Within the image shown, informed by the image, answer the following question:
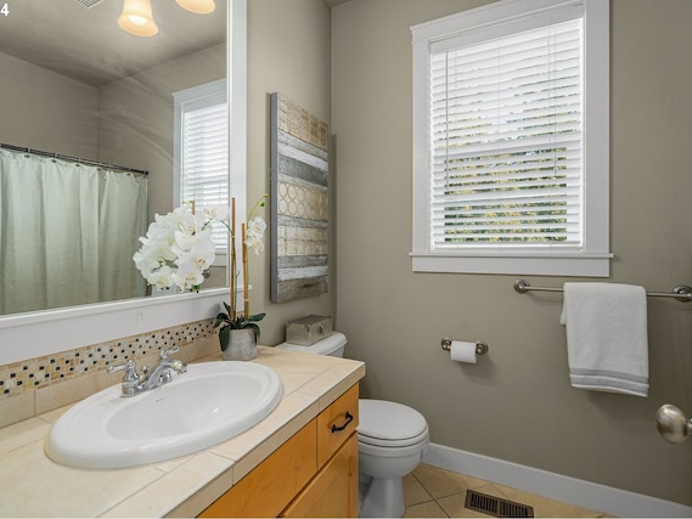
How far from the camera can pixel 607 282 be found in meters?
1.66

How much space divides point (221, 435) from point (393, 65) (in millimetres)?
2034

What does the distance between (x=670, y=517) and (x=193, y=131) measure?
2507 millimetres

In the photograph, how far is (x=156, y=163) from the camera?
1213 millimetres

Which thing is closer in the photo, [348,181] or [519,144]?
[519,144]

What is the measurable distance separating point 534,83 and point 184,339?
1922 millimetres

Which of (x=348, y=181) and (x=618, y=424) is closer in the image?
(x=618, y=424)

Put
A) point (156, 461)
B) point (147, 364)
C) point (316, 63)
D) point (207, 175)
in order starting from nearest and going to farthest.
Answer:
point (156, 461)
point (147, 364)
point (207, 175)
point (316, 63)

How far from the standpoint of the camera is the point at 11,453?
720 mm

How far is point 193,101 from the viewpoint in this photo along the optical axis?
1.35 metres

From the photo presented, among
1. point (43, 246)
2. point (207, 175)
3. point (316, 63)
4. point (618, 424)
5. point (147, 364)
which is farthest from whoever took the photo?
point (316, 63)

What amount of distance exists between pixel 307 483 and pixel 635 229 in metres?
1.67

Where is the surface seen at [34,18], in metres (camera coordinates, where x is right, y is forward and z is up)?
(-0.79, 0.92, 0.61)

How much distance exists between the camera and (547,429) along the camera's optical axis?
1781 millimetres

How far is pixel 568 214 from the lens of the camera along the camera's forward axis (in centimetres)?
173

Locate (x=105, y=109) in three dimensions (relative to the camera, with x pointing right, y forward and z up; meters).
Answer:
(-0.71, 1.07, 0.44)

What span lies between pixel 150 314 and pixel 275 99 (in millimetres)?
1111

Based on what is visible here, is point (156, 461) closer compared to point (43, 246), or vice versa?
point (156, 461)

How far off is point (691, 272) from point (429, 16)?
1.73 m

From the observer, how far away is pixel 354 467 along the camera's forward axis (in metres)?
1.27

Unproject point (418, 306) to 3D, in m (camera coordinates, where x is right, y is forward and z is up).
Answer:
(0.40, 2.04, -0.26)

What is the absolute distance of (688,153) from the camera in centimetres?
152

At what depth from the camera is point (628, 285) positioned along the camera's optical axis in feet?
5.24
